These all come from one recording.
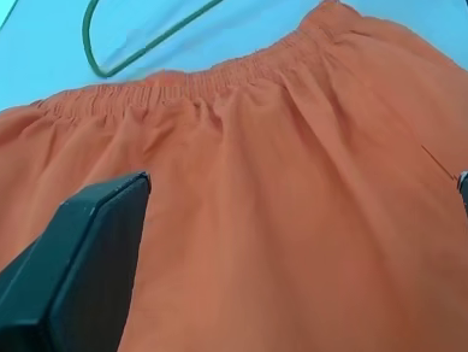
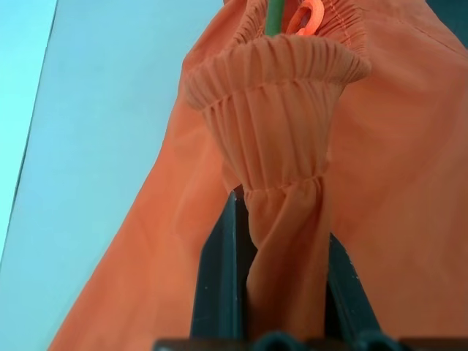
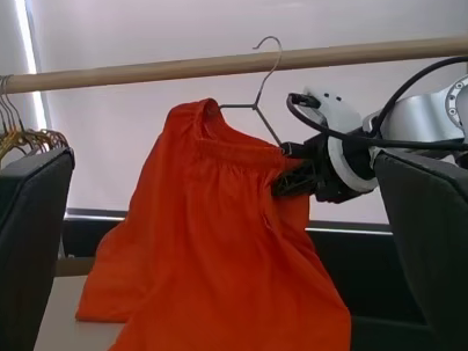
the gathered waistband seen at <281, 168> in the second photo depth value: 6.3 cm
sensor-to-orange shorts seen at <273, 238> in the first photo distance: 21.3 cm
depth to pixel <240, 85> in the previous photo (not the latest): 6.2 cm
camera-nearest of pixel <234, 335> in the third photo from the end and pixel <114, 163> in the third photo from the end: pixel <234, 335> in the third photo from the end
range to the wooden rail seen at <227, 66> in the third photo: 65.1 cm
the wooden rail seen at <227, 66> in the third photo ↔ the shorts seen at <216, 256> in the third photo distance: 26.5 cm
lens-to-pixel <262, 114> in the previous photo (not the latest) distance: 6.2 cm
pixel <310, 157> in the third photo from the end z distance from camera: 23.6 cm
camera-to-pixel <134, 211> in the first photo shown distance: 9.7 cm
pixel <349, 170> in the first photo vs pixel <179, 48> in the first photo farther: pixel <179, 48> in the first photo
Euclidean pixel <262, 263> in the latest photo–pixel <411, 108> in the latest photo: 28.6 cm
